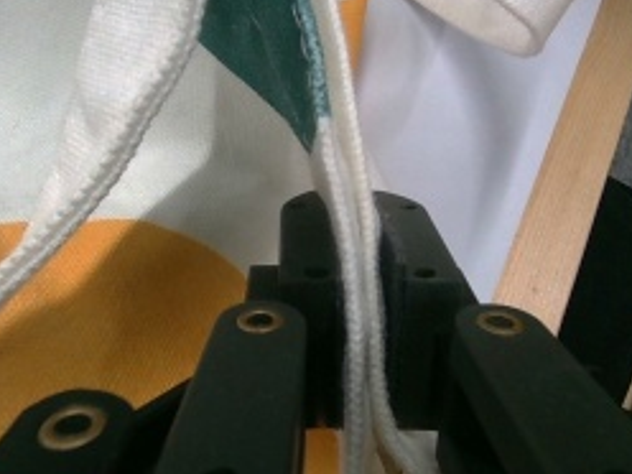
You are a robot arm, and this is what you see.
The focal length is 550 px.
Which is farther away in this picture, point (488, 133) or point (256, 409)?
[A] point (488, 133) [B] point (256, 409)
A
How far off is point (36, 126) from whoever took this picture?
[A] 6.1 inches [B] 3.0 inches [C] 12.5 inches
A
need distance point (488, 133) to point (472, 64)
[A] 0.2 inches [B] 0.3 inches [C] 1.1 inches [D] 0.6 inches
C
point (472, 64) or point (628, 179) nearer to camera
[A] point (628, 179) [B] point (472, 64)
B
Looking at this photo, what's the depth of point (510, 330)?
[A] 6.2 inches [B] 2.9 inches [C] 4.2 inches
B
please estimate depth for point (253, 365)
[A] 2.6 inches [B] 1.3 inches [C] 0.9 inches [D] 1.8 inches
A
